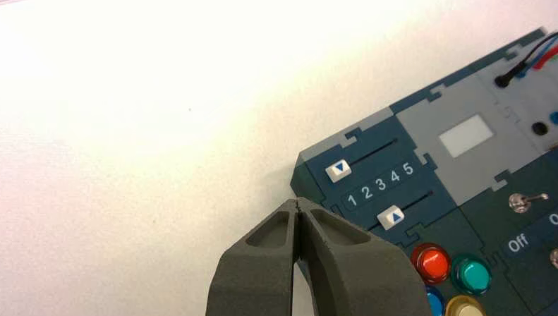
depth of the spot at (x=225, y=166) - 36.1 centimetres.
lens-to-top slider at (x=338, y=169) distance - 26.6 centimetres.
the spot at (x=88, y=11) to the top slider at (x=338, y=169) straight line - 40.9 centimetres.
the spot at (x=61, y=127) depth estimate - 36.9 centimetres.
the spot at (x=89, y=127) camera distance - 37.0 centimetres.
